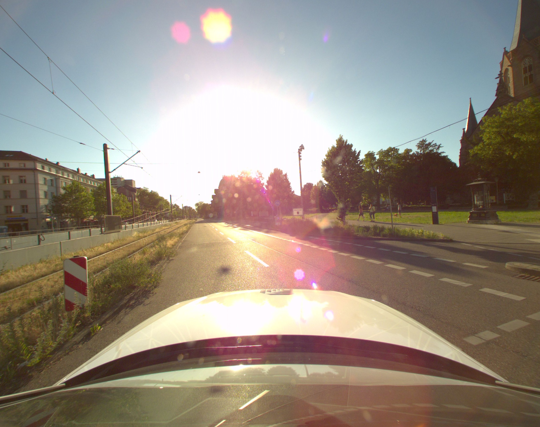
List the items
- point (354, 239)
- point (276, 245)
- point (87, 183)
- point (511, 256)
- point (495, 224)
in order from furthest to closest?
1. point (87, 183)
2. point (495, 224)
3. point (354, 239)
4. point (276, 245)
5. point (511, 256)

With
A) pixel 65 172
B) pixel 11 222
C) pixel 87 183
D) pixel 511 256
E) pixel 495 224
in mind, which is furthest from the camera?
pixel 87 183

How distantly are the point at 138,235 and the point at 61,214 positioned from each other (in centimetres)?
4799

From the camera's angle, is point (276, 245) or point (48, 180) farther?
point (48, 180)

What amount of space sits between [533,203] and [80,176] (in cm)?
10489

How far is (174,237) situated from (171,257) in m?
5.74

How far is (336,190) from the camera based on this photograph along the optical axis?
16.4m

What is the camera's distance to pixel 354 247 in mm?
8762

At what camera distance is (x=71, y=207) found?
4906 centimetres

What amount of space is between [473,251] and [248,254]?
26.7 feet

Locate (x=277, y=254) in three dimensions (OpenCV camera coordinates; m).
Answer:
(0.14, 1.61, 7.85)

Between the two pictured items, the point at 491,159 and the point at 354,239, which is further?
the point at 491,159

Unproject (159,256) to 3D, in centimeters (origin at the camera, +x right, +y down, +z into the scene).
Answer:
(-410, 155, 722)

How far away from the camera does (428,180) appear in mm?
40302

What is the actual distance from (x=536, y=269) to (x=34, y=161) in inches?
3048

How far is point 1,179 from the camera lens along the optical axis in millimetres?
45976

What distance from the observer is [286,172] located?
2912 cm

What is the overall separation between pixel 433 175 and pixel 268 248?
47.2 m

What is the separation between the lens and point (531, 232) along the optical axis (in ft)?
33.6

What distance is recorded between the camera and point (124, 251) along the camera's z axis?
33.5 feet

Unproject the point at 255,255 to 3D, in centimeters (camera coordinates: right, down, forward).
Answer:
(-69, 165, 775)

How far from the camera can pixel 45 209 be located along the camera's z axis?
49409 millimetres

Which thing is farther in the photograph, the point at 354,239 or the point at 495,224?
the point at 495,224
